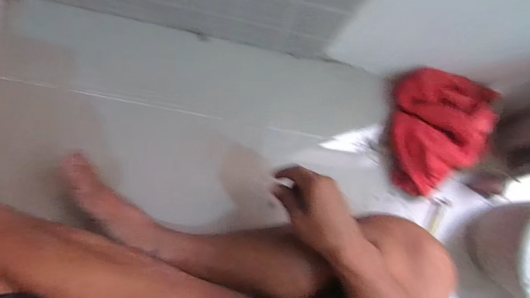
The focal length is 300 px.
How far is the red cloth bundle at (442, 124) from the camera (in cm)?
56.5
